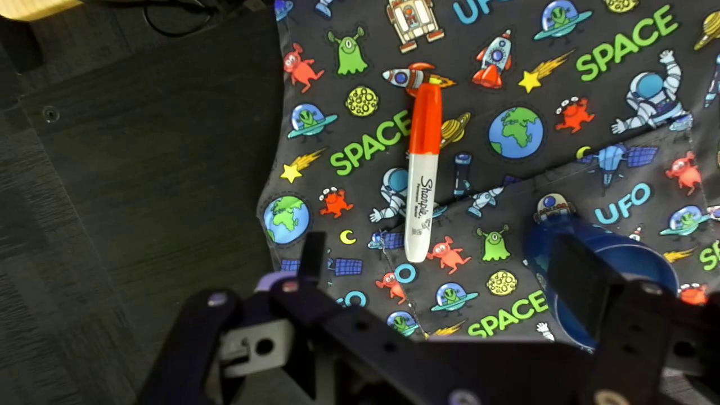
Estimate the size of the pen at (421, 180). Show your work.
Real size ≈ 13.7 cm
Edge pixels: (414, 262), (430, 84)
Apparent size = √((430 - 414)² + (262 - 84)²) = 179 px
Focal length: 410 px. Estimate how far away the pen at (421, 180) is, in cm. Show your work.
Distance from the camera = focal length · real size / apparent size = 410 · 13.7 / 179 = 31.4 cm
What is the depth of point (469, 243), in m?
0.34
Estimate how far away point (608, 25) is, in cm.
29.3
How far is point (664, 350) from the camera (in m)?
0.09
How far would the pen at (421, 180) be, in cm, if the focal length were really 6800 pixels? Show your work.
Distance from the camera = focal length · real size / apparent size = 6800 · 13.7 / 179 = 520.4 cm
